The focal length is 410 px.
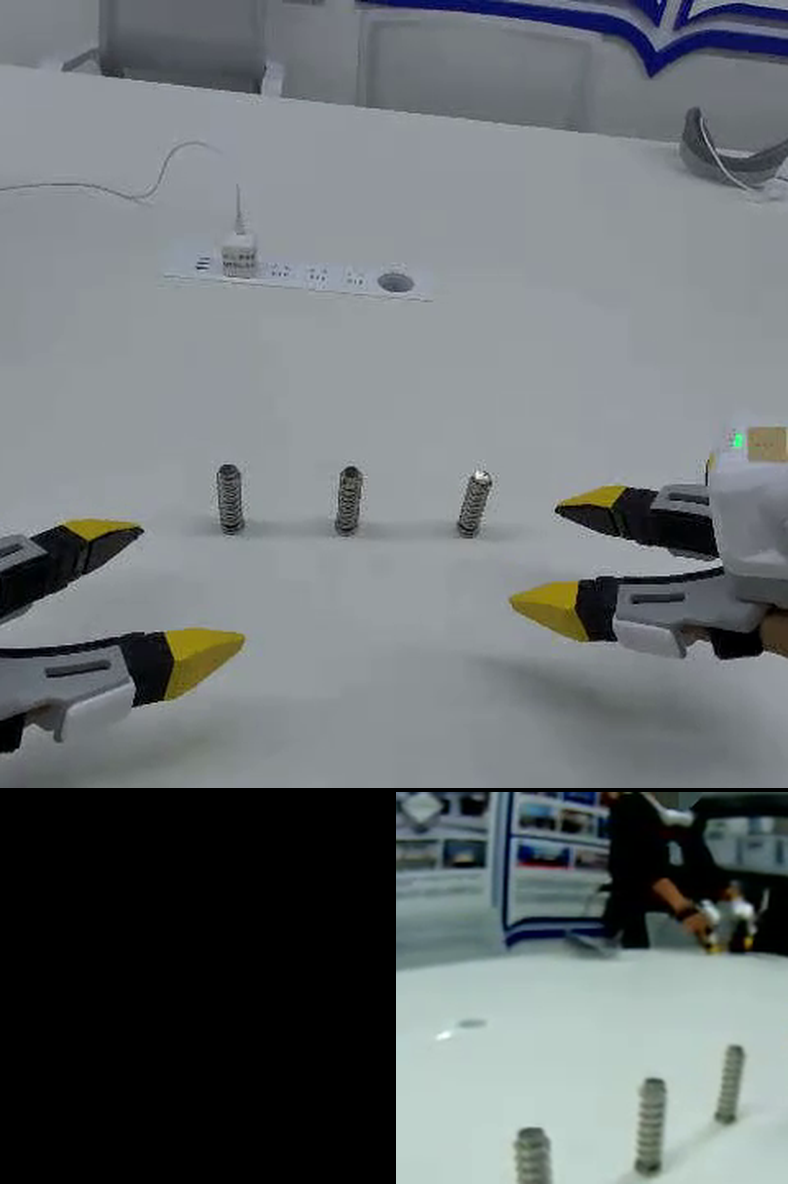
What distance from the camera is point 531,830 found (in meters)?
2.316

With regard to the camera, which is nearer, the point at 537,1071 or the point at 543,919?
the point at 537,1071

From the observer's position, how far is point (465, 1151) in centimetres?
24.0

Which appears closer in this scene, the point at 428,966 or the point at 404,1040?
the point at 404,1040

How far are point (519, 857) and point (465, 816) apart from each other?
41.6cm

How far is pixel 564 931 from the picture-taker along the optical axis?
8.483 feet

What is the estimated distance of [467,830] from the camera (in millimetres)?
2086

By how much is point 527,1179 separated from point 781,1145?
0.183 m

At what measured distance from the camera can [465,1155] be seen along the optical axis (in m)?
0.235

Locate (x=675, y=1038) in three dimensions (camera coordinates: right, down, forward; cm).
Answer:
(9.7, 5.8, 47.3)

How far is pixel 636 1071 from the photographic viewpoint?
37.2 cm

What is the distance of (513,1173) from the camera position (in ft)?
0.723

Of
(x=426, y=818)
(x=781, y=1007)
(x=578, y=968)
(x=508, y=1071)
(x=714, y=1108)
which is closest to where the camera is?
(x=714, y=1108)

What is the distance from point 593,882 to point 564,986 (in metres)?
2.014

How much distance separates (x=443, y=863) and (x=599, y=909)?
1.074 m

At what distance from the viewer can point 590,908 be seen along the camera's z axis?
2668 mm

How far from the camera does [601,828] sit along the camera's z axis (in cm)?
261.3

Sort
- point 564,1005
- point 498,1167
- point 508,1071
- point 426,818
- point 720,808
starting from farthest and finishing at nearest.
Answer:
1. point 720,808
2. point 426,818
3. point 564,1005
4. point 508,1071
5. point 498,1167

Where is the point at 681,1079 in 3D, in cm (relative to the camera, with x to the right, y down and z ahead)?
(8.0, 8.1, 35.8)

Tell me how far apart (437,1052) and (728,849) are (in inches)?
109.68

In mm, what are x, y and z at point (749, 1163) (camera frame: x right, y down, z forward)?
(99, 108, 229)

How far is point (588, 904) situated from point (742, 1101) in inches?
95.66

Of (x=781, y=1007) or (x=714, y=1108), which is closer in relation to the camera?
(x=714, y=1108)
